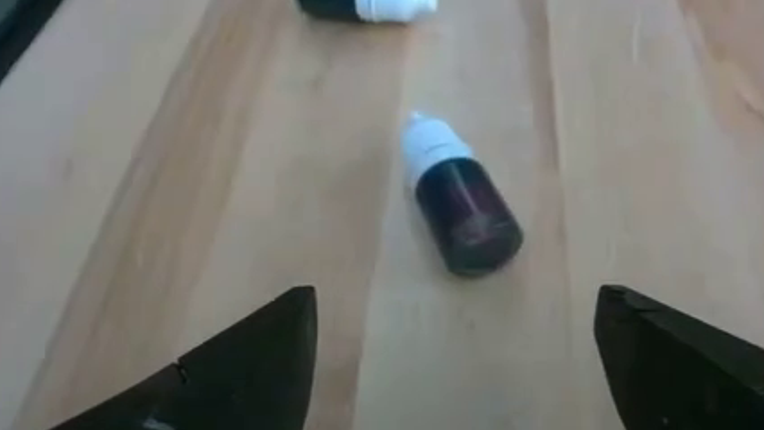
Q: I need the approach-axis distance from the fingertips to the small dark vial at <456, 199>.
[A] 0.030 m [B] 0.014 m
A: [A]
